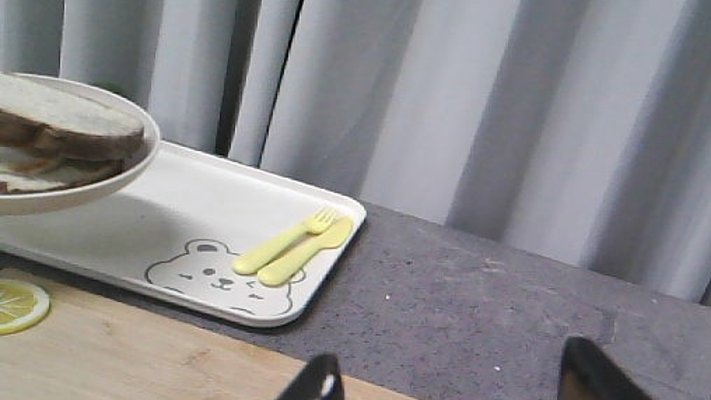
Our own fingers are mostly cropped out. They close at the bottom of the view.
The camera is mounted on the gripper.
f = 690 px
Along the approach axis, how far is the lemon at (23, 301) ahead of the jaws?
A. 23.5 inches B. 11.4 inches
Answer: B
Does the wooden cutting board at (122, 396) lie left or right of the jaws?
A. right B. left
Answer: B
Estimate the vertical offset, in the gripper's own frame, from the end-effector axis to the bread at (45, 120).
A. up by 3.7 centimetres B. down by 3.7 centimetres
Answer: B
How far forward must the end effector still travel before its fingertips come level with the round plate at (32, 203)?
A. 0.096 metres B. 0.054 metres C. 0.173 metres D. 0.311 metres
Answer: D
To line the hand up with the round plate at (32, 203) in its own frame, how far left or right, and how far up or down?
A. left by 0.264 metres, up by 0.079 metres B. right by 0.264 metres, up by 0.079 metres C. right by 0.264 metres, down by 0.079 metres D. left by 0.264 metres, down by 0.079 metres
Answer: D
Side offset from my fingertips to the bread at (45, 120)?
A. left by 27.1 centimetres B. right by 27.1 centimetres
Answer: A
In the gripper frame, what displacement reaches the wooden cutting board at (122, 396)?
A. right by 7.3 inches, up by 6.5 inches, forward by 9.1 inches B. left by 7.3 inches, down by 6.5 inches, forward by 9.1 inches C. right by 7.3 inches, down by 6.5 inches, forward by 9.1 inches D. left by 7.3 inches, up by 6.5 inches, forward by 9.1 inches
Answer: B
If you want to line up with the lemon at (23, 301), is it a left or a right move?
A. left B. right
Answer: A
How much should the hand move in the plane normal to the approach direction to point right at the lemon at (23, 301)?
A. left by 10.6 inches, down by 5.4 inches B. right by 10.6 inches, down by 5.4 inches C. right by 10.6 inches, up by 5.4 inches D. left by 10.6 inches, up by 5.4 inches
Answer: A
